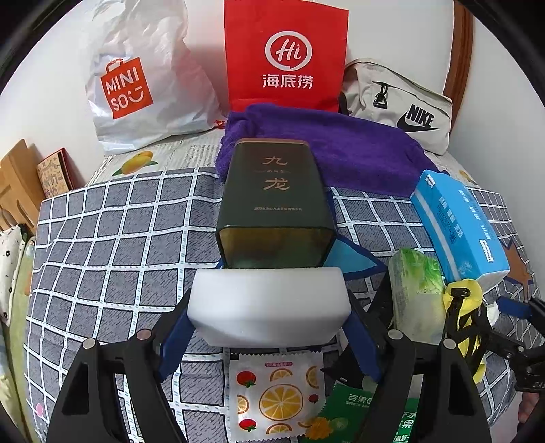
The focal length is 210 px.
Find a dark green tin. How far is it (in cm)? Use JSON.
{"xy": [274, 204], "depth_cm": 13.7}
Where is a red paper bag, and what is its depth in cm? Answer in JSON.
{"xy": [286, 57], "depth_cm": 27.4}
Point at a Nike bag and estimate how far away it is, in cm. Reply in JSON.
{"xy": [402, 109], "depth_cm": 32.2}
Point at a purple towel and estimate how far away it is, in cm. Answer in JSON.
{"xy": [340, 146], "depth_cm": 31.8}
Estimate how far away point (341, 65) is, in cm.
28.5
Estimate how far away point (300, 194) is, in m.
0.144
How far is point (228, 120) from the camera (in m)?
0.283
